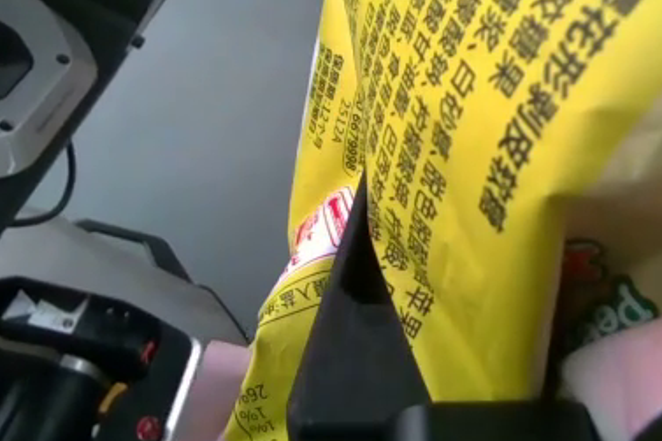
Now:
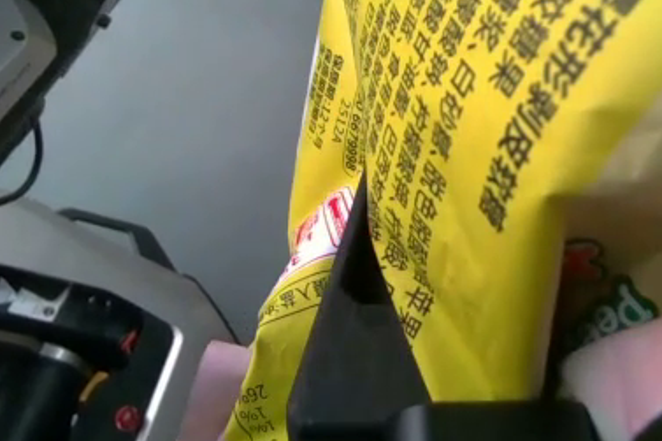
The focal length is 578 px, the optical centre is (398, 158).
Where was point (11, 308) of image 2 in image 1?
[31, 320]
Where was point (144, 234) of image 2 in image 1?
[159, 244]
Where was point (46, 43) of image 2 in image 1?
[88, 65]
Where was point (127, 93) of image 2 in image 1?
[138, 104]
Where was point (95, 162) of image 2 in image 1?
[109, 173]
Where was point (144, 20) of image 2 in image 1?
[154, 31]
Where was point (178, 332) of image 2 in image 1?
[196, 342]
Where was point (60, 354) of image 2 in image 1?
[79, 365]
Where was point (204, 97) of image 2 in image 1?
[214, 107]
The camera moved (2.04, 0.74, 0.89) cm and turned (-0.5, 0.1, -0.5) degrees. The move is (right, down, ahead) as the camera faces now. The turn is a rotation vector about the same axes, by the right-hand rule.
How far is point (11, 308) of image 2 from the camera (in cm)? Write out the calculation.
Match in image 1: (31, 320)
Lens distortion: small
Without the rotation = (31, 320) rotated by (0.5, -0.1, 0.5) degrees = (29, 312)
Parallax in x = 29 − 11 = 18 px
Pixels from centre = 29 − 398 = -369 px
Depth = (focal length × move right − pixels from centre × move ahead) ÷ parallax = (578 × 2.04 − (-369) × 0.89) ÷ 18 = (1179.12 − (-328.41)) ÷ 18 = 1507.53 ÷ 18 = 83.8 cm
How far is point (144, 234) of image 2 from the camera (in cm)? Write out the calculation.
Match in image 1: (159, 244)
Lens distortion: small
Without the rotation = (159, 244) rotated by (0.5, -0.1, 0.5) degrees = (157, 237)
Parallax in x = 157 − 144 = 13 px
Pixels from centre = 157 − 398 = -241 px
Depth = (focal length × move right − pixels from centre × move ahead) ÷ parallax = (578 × 2.04 − (-241) × 0.89) ÷ 13 = (1179.12 − (-214.49)) ÷ 13 = 1393.61 ÷ 13 = 107.2 cm
